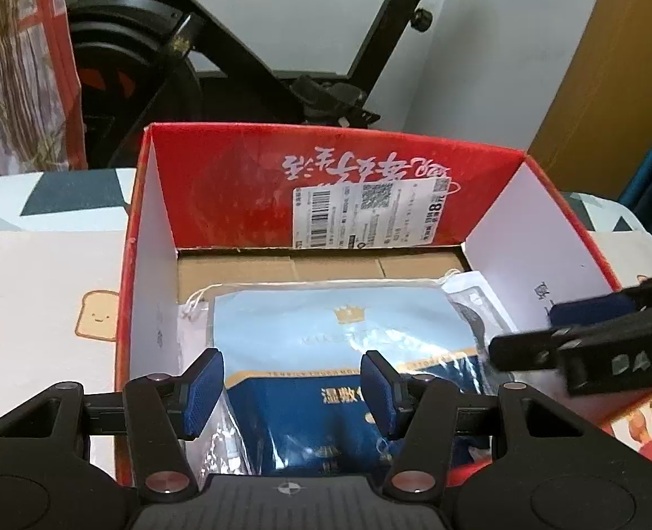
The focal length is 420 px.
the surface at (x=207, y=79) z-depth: 79.8 centimetres
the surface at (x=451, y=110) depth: 104.0 centimetres
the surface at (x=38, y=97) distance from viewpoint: 46.0 centimetres
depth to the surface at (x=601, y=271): 25.6 centimetres
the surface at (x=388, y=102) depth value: 123.5 centimetres
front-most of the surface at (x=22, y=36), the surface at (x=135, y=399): the surface at (x=135, y=399)
